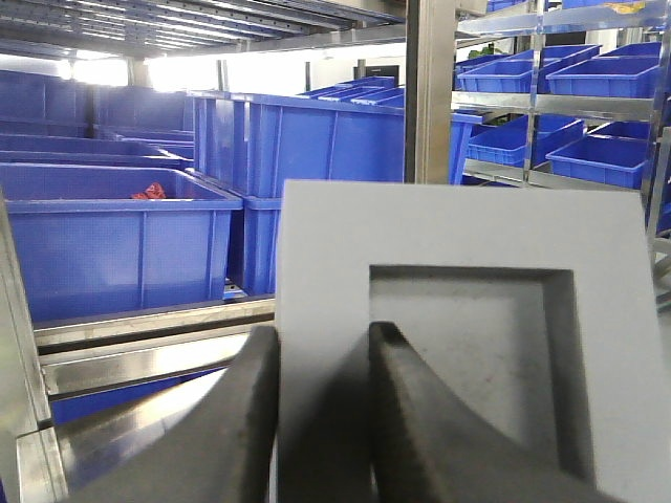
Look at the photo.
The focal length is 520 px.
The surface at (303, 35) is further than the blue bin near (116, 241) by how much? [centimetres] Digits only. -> 65.3
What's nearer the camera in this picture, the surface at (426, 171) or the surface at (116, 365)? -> surface at (116, 365)
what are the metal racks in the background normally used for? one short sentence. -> they're normally used for storing things on shelves.
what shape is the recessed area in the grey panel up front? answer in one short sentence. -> it's roughly rectangular.
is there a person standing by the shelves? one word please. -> no
